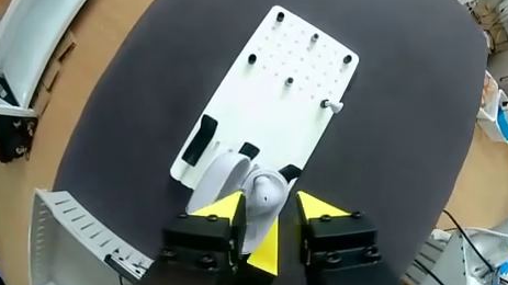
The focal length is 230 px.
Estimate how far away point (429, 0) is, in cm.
39.5
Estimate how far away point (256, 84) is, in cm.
31.7
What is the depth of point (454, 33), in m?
0.400
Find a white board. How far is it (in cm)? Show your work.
Location: (277, 116)
Edges: (219, 86), (314, 147)
Size in pixels = sqrt((314 - 219)**2 + (147 - 86)**2) = 113 px
Actual size ~ 15.7 cm
Distance from the camera = focal length * actual size / size in pixels = 230 * 15.7 / 113 = 32.0 cm
